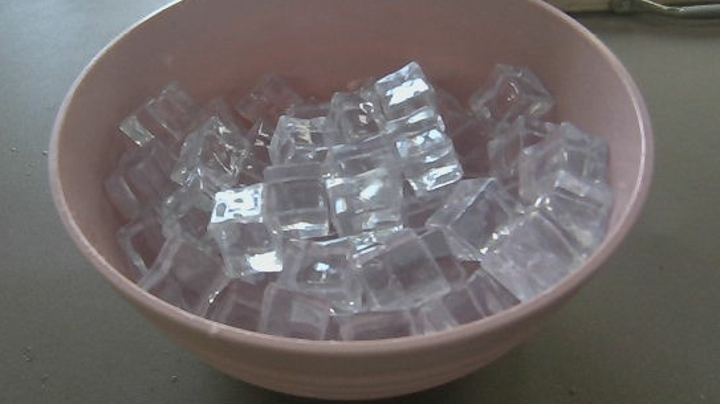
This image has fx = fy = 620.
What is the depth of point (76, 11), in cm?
46.8
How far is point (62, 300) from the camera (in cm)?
28.3
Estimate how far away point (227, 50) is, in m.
0.284
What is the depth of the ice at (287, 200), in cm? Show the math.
Actual size ≈ 2.3 cm
Edge pixels: (266, 202), (327, 199)
Size in pixels = √((327 - 266)² + (202 - 199)²) = 61 px
Depth = focal length × actual size / size in pixels = 620 × 2.3 / 61 = 23.4 cm
